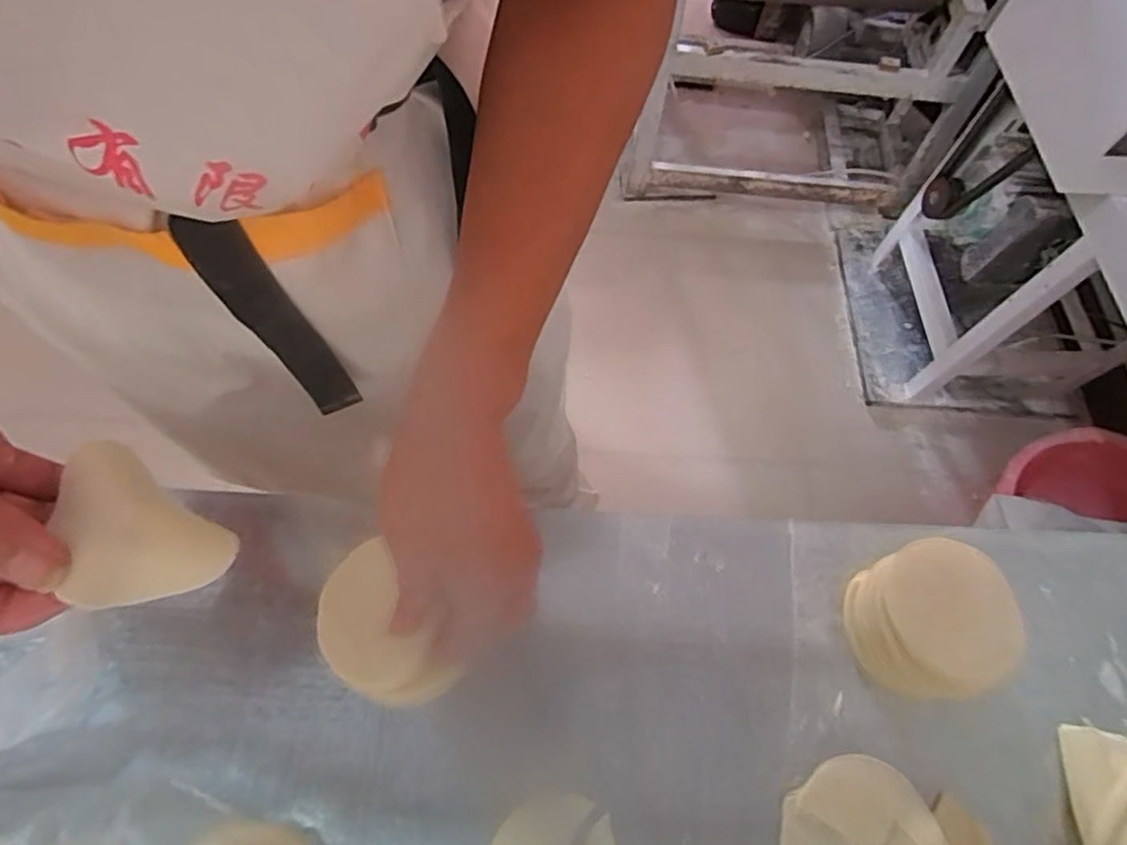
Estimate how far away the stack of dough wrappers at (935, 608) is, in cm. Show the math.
Edge pixels: (842, 619), (1024, 619)
Real size ≈ 11.8 cm
Apparent size = 1024 - 842 = 182 px
Focal length ≈ 620 px
Depth = focal length · real size / apparent size = 620 · 11.8 / 182 = 40.2 cm
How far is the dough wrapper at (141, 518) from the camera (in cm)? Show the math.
Edge pixels: (50, 532), (233, 533)
Real size ≈ 8.2 cm
Apparent size = √((233 - 50)² + (533 - 532)²) = 183 px
Depth = focal length · real size / apparent size = 620 · 8.2 / 183 = 27.8 cm
